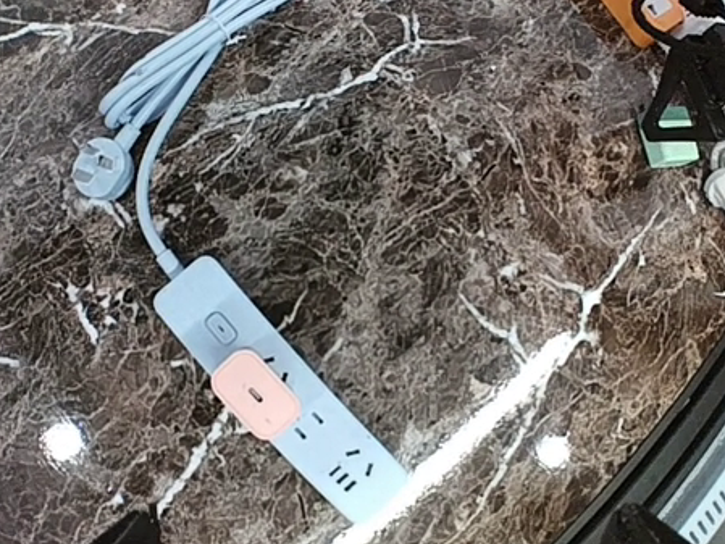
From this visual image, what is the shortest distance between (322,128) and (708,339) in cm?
34.0

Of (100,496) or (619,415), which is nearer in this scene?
(100,496)

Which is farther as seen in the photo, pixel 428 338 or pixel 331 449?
pixel 428 338

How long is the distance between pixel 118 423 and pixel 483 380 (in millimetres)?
228

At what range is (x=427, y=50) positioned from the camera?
14.48 inches

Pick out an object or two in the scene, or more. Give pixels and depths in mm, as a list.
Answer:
- blue power strip (330, 446): 296 mm

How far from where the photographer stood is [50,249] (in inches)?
12.00

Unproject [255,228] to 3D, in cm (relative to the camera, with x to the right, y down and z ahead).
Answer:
(-6.4, -2.6, 33.1)

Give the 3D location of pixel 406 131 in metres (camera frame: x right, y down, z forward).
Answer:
(0.029, -0.092, 0.357)

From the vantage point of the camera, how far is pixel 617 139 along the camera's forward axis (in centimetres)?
39.0

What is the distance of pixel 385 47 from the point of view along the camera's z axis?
1.188ft

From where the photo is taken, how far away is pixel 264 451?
0.315 meters

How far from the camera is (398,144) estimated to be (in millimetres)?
355

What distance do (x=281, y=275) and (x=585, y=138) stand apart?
24.4 centimetres

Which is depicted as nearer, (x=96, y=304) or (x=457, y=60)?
(x=96, y=304)

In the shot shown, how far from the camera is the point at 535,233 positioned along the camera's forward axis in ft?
1.199

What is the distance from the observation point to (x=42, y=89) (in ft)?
1.030

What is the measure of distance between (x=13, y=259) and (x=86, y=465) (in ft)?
0.439
